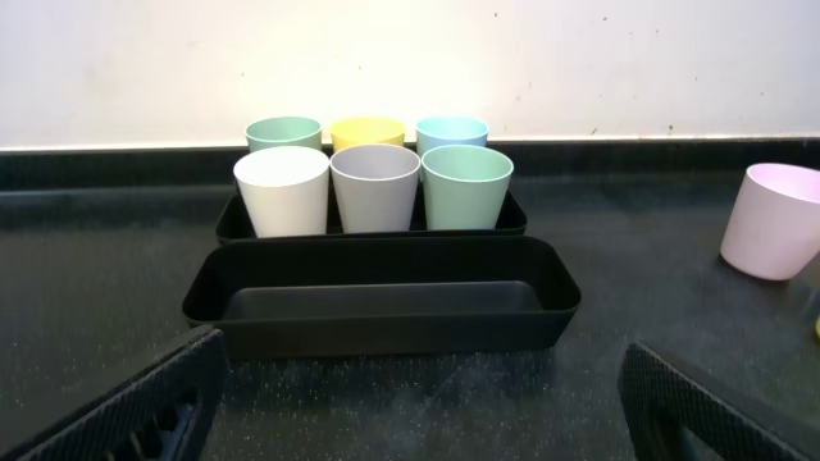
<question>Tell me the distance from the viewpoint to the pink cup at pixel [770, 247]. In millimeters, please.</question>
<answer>about 346 mm</answer>
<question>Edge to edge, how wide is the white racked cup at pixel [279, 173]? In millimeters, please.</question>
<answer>about 66 mm</answer>
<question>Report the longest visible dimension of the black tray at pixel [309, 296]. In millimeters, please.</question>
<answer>about 259 mm</answer>
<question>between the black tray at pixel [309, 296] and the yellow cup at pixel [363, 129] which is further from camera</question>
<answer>the yellow cup</answer>
